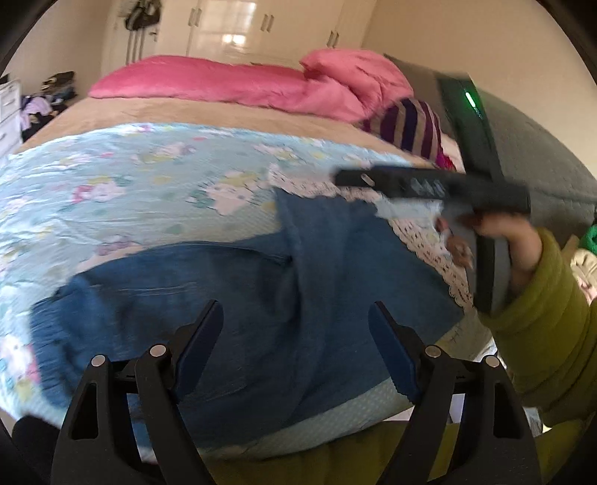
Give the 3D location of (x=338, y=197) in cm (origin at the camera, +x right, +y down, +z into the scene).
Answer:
(7.2, -8.3, 37.9)

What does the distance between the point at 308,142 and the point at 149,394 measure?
58.9 centimetres

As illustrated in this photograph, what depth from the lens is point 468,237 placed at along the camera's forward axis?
15.9 cm

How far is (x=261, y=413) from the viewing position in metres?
0.136

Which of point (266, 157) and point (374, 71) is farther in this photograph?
point (374, 71)

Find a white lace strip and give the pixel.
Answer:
(309,182)

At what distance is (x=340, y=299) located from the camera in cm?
22.5

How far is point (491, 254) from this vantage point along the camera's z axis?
147 millimetres

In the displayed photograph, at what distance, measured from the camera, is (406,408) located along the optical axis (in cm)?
17.5

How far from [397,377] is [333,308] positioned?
144mm

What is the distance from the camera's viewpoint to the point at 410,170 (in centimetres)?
13.2

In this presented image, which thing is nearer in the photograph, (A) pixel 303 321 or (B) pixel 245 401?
(B) pixel 245 401

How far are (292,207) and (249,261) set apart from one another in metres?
0.109

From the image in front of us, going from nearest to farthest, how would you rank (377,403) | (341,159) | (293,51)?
(377,403) → (341,159) → (293,51)

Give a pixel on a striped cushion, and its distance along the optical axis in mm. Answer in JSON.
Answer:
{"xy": [410, 127], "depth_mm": 835}

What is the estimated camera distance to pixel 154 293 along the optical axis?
0.171 m

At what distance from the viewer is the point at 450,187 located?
0.398ft

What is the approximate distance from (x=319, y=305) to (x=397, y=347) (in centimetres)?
14.0

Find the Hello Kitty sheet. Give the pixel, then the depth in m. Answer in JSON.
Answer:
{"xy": [130, 179], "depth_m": 0.288}

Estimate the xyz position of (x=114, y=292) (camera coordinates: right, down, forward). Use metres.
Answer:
(-0.160, 0.041, 0.153)
